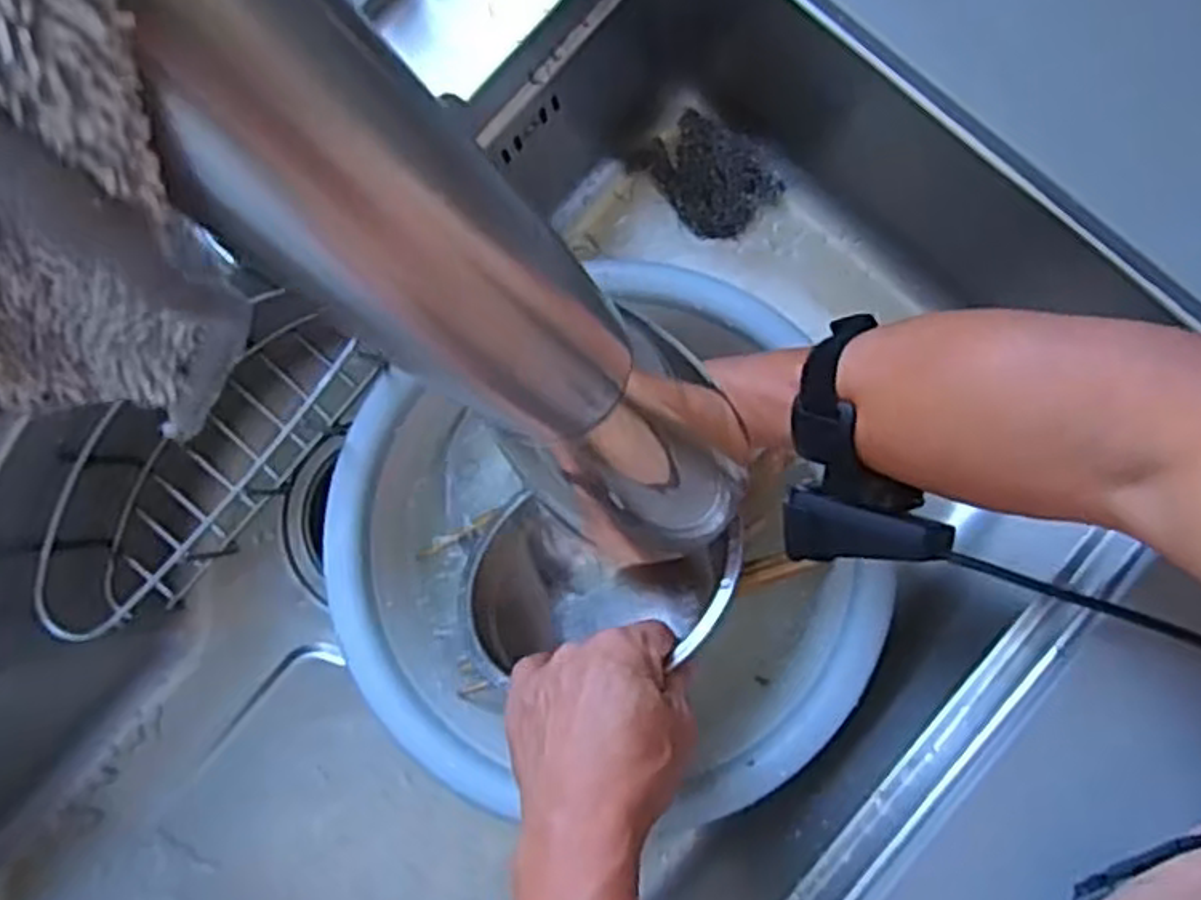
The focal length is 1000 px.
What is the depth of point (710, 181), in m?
0.662
